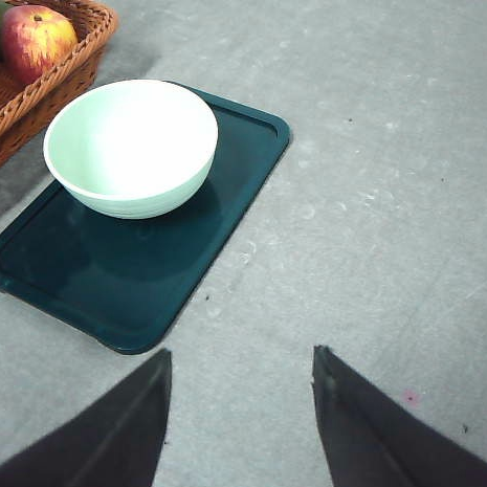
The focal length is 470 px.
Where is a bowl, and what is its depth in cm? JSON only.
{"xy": [130, 147], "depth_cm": 42.1}
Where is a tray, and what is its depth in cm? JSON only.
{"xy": [116, 278], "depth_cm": 36.7}
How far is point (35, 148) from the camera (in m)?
0.450
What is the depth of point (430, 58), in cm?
52.6
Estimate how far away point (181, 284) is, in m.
0.360
